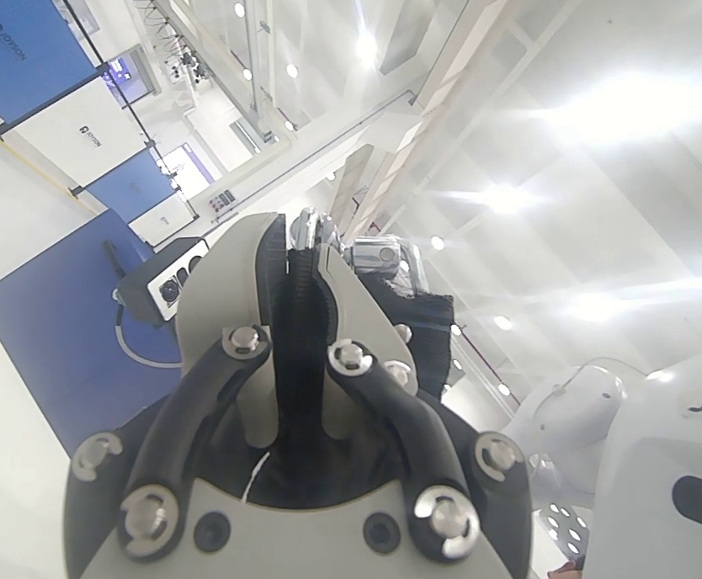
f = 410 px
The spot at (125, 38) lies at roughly 5.10 m from the camera.
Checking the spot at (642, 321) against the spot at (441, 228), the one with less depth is the spot at (642, 321).
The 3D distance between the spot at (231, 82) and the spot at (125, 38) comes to 1.62 m.
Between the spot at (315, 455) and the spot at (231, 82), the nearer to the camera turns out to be the spot at (315, 455).
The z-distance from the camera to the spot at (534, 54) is 3.35 m.
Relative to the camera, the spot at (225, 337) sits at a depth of 0.10 m.
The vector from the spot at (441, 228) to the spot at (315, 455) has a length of 6.22 m.
